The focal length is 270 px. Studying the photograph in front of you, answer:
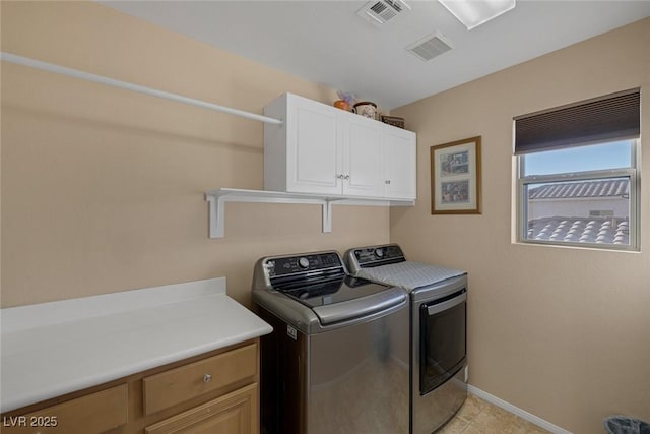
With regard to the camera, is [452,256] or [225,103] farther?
[452,256]

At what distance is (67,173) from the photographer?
129 centimetres

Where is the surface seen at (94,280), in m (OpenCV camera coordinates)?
(-1.14, 0.31, 1.34)

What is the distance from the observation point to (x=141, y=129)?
4.81ft

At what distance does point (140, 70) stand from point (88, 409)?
156cm

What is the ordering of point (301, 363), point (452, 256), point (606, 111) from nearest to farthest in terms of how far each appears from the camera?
point (301, 363), point (606, 111), point (452, 256)

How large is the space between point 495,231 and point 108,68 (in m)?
2.61

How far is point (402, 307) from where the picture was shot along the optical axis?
61.6 inches

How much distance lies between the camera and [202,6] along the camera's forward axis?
139 centimetres

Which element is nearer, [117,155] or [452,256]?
[117,155]

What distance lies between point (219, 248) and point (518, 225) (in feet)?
6.84

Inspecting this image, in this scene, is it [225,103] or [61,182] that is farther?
[225,103]

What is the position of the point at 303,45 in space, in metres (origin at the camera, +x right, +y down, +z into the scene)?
(-0.14, -1.07, 1.67)

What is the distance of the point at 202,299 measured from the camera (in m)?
1.58

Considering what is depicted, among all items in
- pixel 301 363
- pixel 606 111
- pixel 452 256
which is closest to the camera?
pixel 301 363

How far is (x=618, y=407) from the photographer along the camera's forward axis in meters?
1.52

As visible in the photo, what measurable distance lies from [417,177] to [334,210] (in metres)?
0.86

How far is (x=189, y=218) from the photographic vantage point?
161 cm

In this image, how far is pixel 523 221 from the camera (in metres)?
1.93

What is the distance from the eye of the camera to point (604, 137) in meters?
1.58

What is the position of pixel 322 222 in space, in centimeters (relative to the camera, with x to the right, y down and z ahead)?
(-2, 4, 221)

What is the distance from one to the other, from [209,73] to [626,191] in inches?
102

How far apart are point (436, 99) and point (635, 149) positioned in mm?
1305
